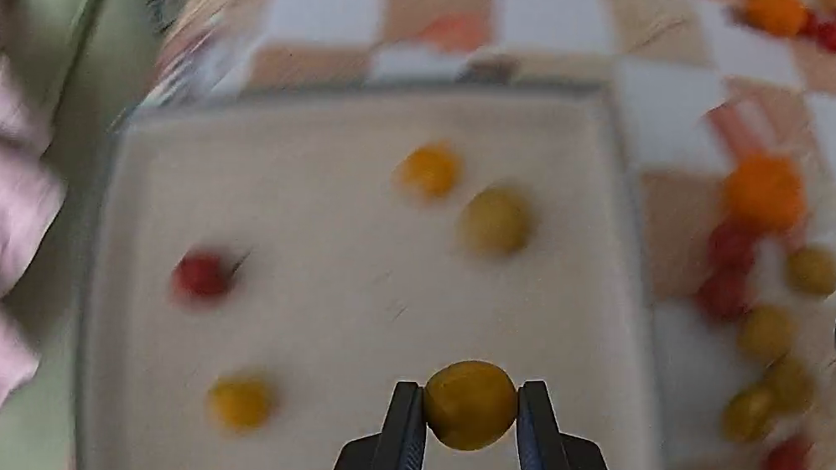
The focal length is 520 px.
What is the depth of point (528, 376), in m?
0.191
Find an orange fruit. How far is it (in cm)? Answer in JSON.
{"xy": [429, 170], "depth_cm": 19.7}
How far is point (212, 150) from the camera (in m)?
0.210
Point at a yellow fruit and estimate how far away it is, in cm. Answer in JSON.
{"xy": [471, 405], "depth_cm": 11.2}
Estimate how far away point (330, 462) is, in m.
0.176
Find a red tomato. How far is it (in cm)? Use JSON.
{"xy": [203, 275], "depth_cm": 17.5}
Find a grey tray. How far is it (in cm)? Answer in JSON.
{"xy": [115, 193], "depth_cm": 17.9}
